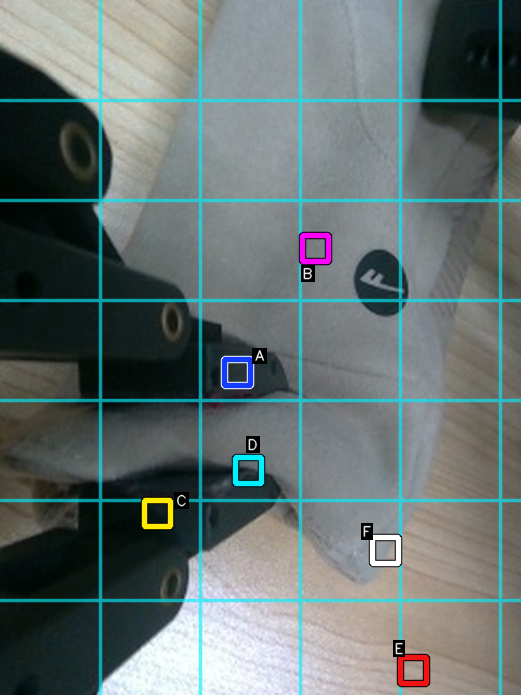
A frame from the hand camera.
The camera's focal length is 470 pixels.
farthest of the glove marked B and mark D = glove marked B
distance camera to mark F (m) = 0.115
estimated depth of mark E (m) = 0.121
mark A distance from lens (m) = 0.086
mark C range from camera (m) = 0.074
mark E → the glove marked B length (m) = 0.115
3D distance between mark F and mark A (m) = 0.066
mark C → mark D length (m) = 0.021
